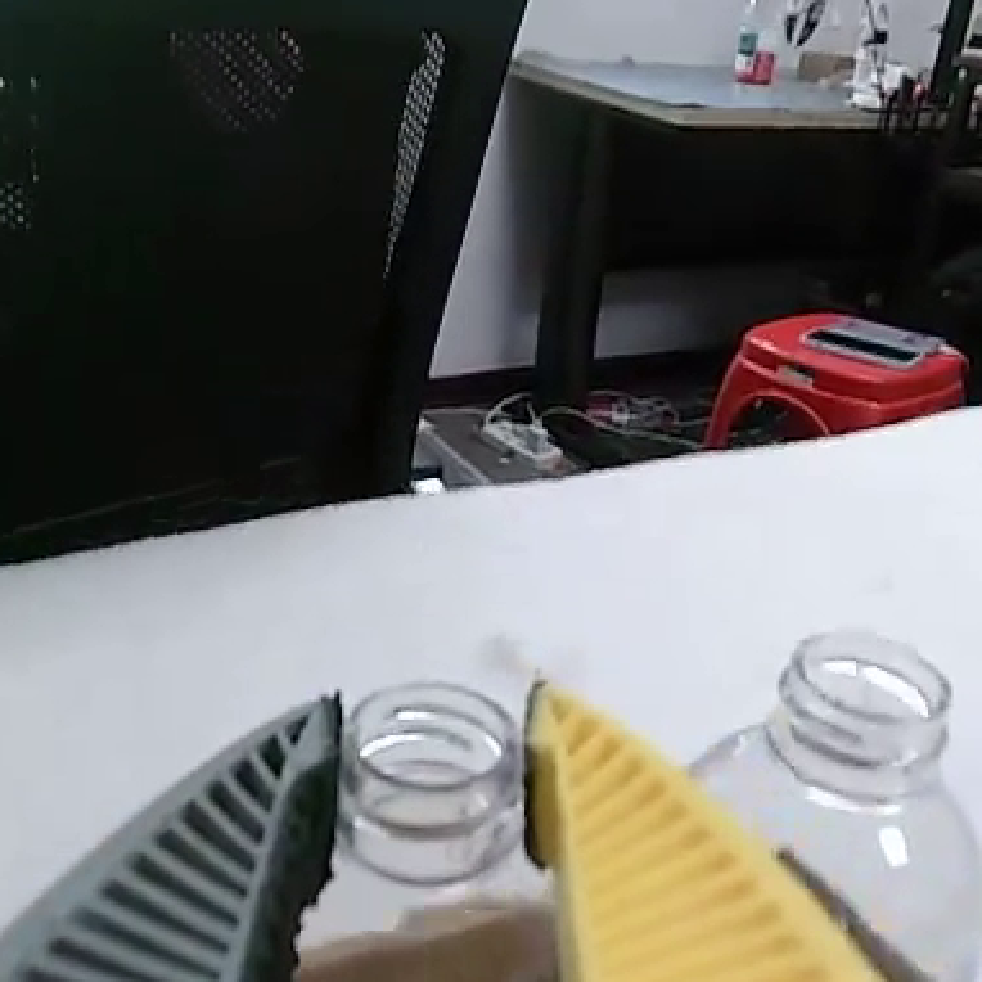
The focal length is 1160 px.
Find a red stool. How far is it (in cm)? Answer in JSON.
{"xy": [844, 374], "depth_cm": 145.0}
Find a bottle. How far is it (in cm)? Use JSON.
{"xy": [764, 8], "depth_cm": 184.7}
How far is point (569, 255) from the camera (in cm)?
200.7
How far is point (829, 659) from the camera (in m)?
0.139
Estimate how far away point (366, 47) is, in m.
0.437
